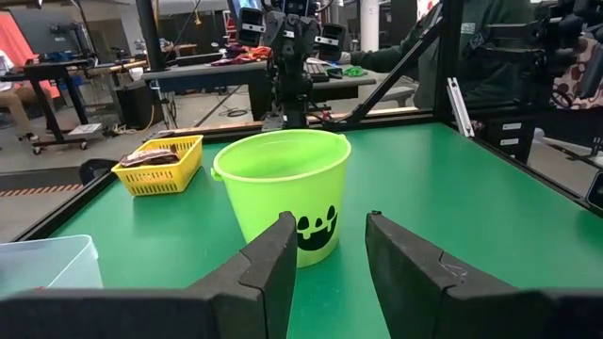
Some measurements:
From the hand's current position, the lime-green bucket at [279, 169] is to the left.
